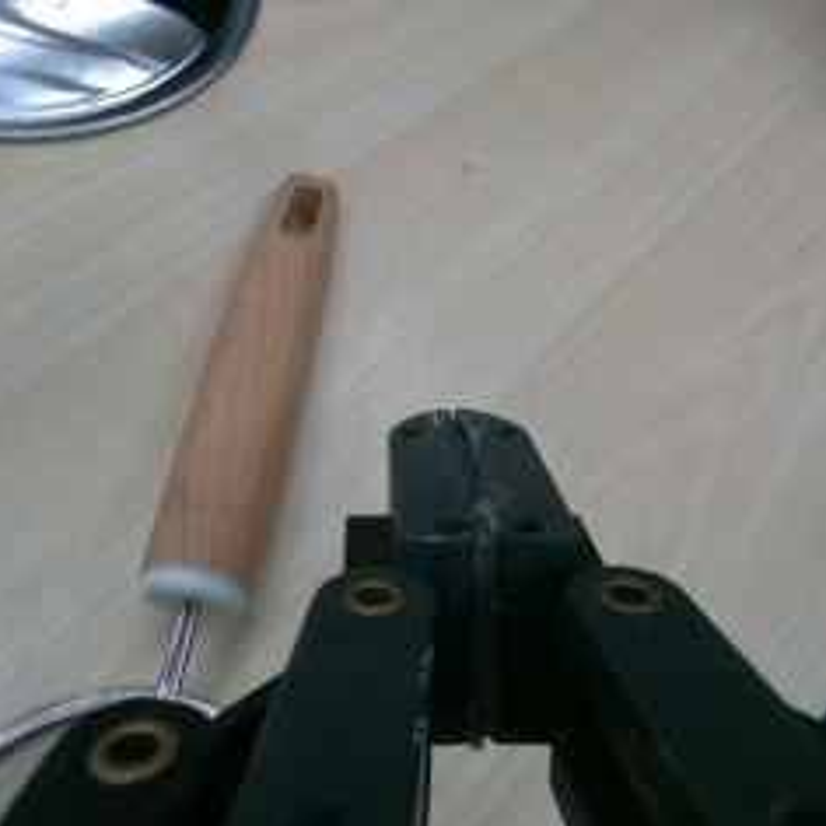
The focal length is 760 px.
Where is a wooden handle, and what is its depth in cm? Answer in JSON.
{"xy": [246, 383], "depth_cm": 17.4}
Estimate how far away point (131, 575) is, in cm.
16.5
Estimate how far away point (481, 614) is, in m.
0.078
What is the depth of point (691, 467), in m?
0.207
